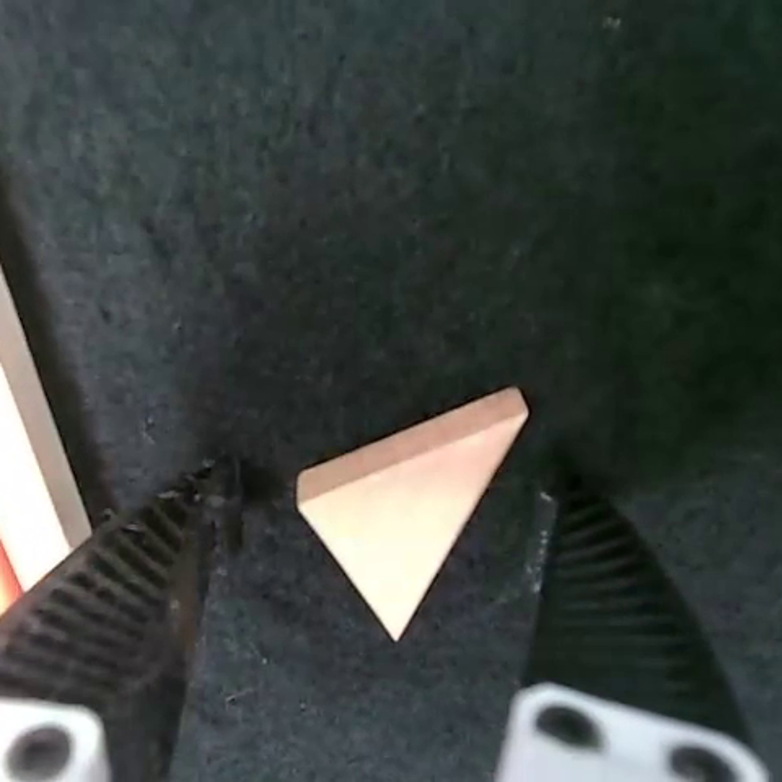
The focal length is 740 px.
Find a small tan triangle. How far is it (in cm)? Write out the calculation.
Position in the image: (406, 514)
Opposite edges: (350, 453), (466, 521)
Size in the image = √((466 - 350)² + (521 - 453)²) = 134 px
Physical size ≈ 2.1 cm
Depth = focal length × physical size / size in the image = 740 × 2.1 / 134 = 11.6 cm
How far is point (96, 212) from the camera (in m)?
0.093
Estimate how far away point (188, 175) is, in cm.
9.1
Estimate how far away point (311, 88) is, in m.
0.085
